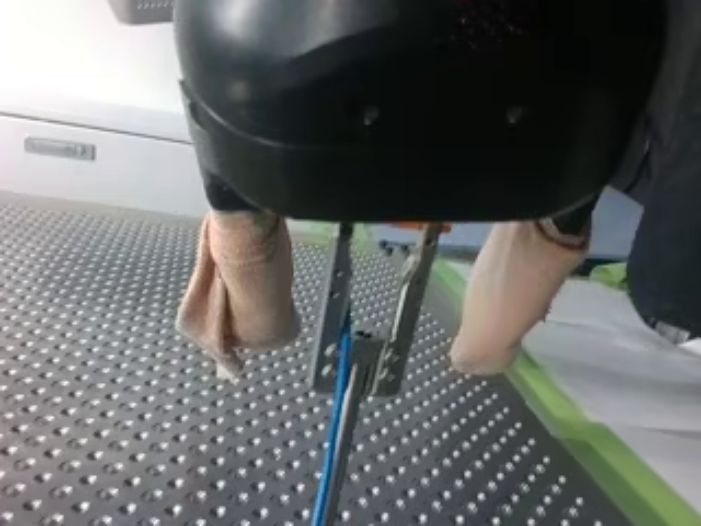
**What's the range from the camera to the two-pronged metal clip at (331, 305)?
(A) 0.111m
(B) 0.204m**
B

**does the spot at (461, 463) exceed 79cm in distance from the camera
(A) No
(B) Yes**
A

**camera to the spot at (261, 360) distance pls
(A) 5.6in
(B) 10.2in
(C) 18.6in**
C

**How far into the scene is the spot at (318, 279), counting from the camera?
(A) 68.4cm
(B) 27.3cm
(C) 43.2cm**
A

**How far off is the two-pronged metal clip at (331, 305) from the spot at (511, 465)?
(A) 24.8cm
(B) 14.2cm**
A

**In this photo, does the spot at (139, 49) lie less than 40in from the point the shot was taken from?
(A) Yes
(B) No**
B

